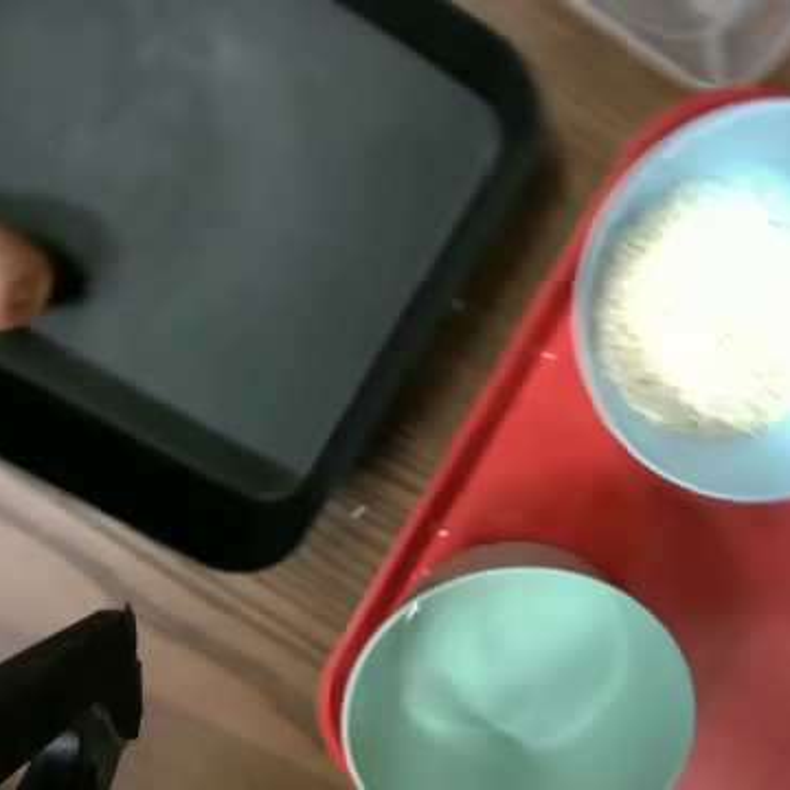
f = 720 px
Query: Would a gripper nudging the mint bowl at (521,681) straight to the image's closest side edge push it left or right?
1: right
2: left
Result: 1
Query: Suppose another picture is butted against this photo's right edge. Is the mint bowl at (521,681) nearer that shared border than the opposite edge?
1: no
2: yes
Result: 2
